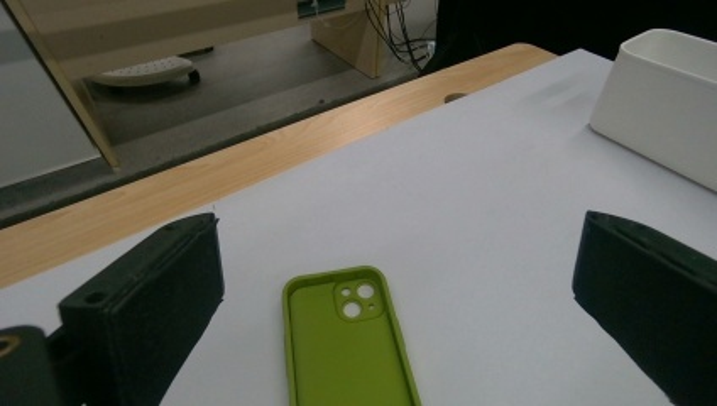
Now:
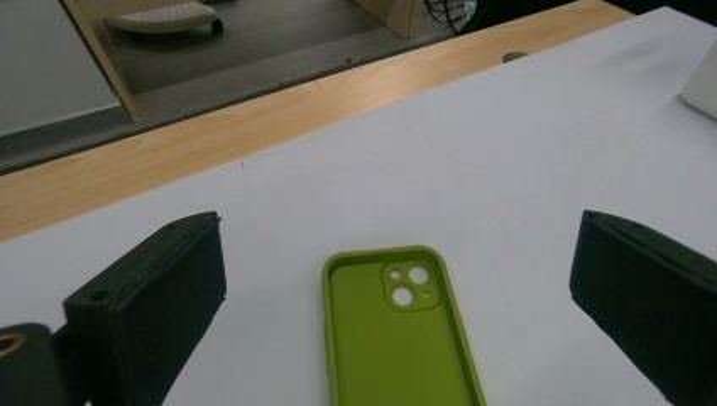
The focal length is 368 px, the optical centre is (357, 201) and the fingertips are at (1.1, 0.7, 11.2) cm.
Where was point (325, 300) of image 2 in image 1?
[285, 317]
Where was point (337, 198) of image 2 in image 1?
[297, 231]
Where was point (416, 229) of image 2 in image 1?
[366, 253]
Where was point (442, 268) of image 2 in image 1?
[383, 283]
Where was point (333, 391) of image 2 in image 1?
[291, 391]
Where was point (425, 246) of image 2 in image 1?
[370, 266]
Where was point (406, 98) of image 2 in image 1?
[360, 140]
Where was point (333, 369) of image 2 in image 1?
[291, 373]
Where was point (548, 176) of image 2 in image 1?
[481, 201]
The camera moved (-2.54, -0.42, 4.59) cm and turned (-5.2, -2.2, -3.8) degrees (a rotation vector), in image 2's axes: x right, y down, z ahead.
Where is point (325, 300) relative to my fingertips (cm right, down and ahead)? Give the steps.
Match in image 1: (285, 317)
Lens distortion: small
With the camera's turn undone = (285, 317) rotated by (5.2, 2.2, 3.8) degrees = (295, 276)
Disparity in x = 295 - 325 = -30 px
Pixels from centre = 295 - 357 = -62 px
Depth = (focal length * move right - pixels from centre * move ahead) / disparity = (368 * (-2.54) - (-62) * 4.59) / (-30) = (-934.72 - (-284.58)) / (-30) = -650.14 / (-30) = 21.7 cm
Right of the camera = (x - centre x) * depth / focal length = (325 - 357) * 21.7 / 368 = -1.9 cm
Down from the camera = (y - centre y) * depth / focal length = (300 - 201) * 21.7 / 368 = 5.8 cm
From the fingertips = (right, down, depth) - fingertips = (-1.9, 5.8, 21.7) - (1.1, 0.7, 11.2) = (-3.0, 5.1, 10.5) cm
Between the fingers? no
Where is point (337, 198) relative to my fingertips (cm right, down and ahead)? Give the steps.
Match in image 1: (297, 231)
Lens distortion: small
With the camera's turn undone = (297, 231) rotated by (5.2, 2.2, 3.8) degrees = (311, 194)
Disparity in x = 311 - 337 = -26 px
Pixels from centre = 311 - 357 = -46 px
Depth = (focal length * move right - pixels from centre * move ahead) / disparity = (368 * (-2.54) - (-46) * 4.59) / (-26) = (-934.72 - (-211.14)) / (-26) = -723.58 / (-26) = 27.8 cm
Right of the camera = (x - centre x) * depth / focal length = (337 - 357) * 27.8 / 368 = -1.5 cm
Down from the camera = (y - centre y) * depth / focal length = (198 - 201) * 27.8 / 368 = -0.2 cm
From the fingertips = (right, down, depth) - fingertips = (-1.5, -0.2, 27.8) - (1.1, 0.7, 11.2) = (-2.6, -0.9, 16.6) cm
Between the fingers? no
